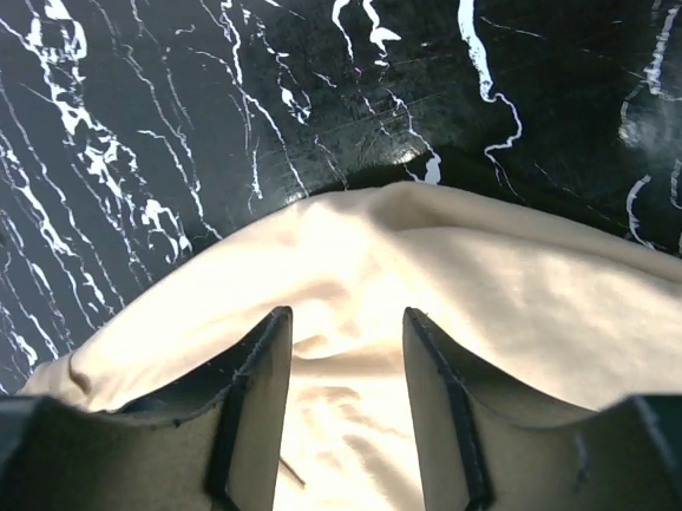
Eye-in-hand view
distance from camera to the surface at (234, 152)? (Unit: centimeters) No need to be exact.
Roughly 26cm
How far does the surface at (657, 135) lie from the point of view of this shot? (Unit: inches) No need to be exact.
Roughly 7in
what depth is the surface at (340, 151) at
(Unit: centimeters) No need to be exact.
Roughly 23cm
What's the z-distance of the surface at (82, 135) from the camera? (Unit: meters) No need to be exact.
Roughly 0.31m
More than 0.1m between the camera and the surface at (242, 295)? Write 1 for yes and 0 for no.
1
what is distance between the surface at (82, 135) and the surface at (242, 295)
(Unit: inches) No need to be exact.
Roughly 6in
